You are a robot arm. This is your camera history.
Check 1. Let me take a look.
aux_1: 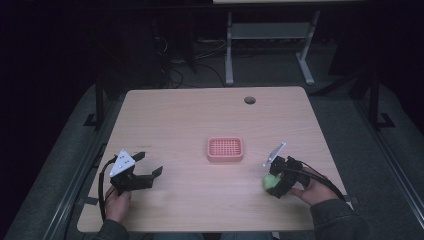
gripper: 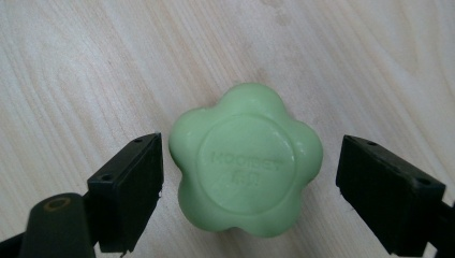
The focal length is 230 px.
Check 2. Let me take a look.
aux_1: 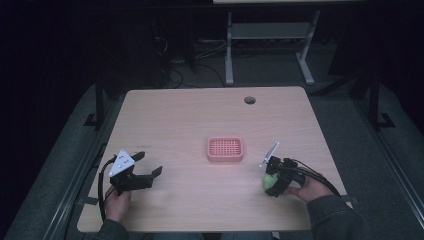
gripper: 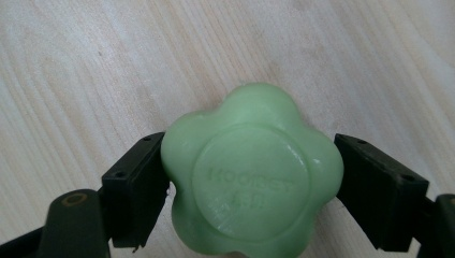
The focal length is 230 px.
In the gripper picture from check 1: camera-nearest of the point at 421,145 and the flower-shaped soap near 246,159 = flower-shaped soap near 246,159
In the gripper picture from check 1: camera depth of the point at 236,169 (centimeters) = 9.0
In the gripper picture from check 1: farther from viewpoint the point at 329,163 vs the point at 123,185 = point at 329,163
